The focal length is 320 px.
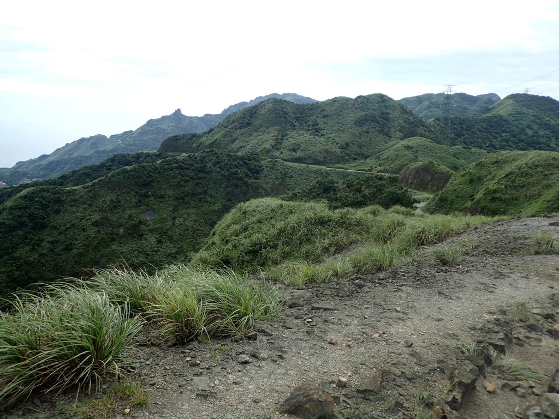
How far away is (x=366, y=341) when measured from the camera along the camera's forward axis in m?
3.25

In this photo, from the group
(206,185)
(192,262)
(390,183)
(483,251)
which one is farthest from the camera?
(206,185)

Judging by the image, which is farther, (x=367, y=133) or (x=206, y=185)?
(x=367, y=133)

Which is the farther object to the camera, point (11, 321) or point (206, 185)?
point (206, 185)

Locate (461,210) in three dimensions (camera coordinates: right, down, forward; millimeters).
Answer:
(8869, 66, 15609)

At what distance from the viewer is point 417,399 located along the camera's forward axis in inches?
96.7

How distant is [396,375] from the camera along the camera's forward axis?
275cm

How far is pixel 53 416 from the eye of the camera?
6.97 feet

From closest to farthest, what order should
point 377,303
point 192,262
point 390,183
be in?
point 377,303 < point 192,262 < point 390,183

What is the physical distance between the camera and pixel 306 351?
307 centimetres

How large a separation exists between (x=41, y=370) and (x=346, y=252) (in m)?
7.56

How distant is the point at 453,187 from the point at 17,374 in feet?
63.2

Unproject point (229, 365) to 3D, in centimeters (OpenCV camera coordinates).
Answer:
(-44, 136, 280)

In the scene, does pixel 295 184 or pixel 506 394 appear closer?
pixel 506 394

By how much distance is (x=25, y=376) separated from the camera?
221 centimetres

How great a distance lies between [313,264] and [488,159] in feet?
53.7

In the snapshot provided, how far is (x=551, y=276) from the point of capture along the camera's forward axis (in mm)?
5000

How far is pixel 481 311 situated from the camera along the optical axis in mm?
3898

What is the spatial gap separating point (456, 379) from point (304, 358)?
1244 millimetres

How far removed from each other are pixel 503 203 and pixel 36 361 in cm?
1590

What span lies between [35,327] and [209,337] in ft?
4.76

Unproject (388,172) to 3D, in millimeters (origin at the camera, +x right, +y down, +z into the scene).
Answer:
(16055, -5485, 47000)

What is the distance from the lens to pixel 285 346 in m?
3.14
